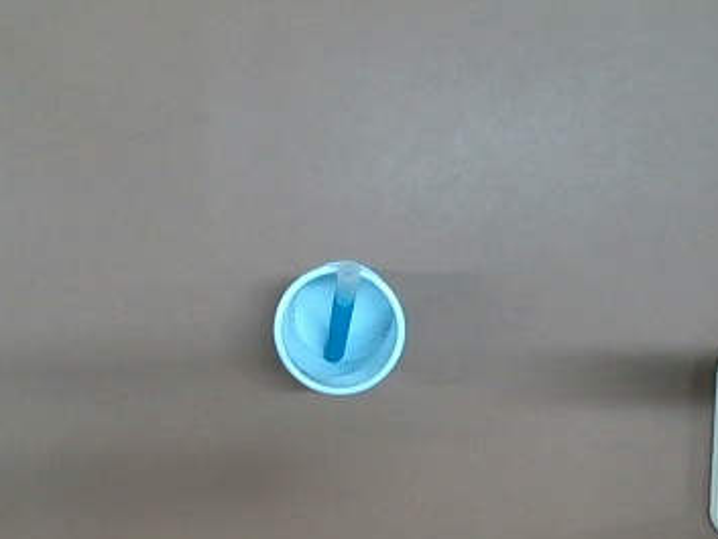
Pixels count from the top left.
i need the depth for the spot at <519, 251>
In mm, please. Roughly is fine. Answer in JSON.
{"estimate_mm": 632}
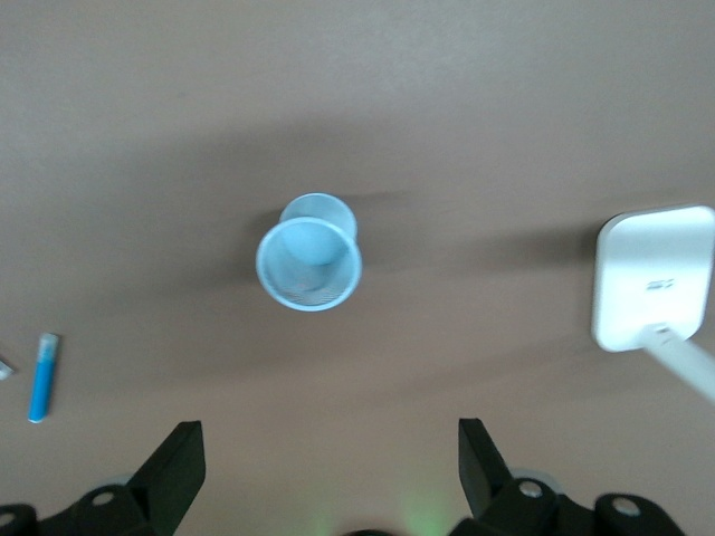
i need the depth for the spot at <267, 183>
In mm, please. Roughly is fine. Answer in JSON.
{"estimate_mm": 445}
